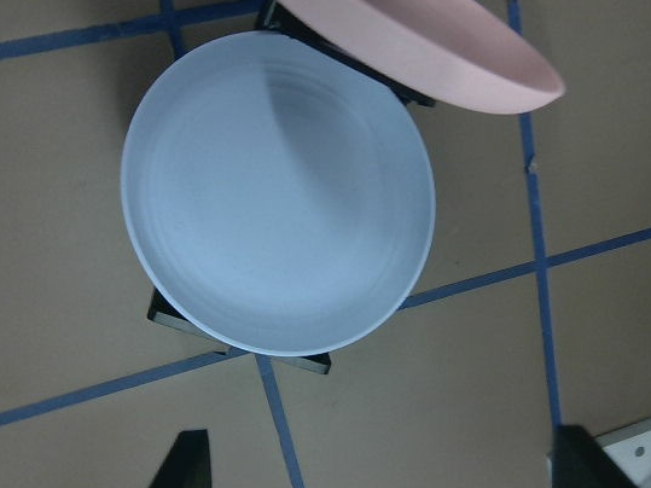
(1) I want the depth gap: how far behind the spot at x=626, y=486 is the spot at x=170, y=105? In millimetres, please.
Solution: 216
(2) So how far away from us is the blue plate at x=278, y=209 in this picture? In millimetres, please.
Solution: 378
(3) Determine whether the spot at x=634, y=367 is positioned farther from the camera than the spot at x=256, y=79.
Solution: yep
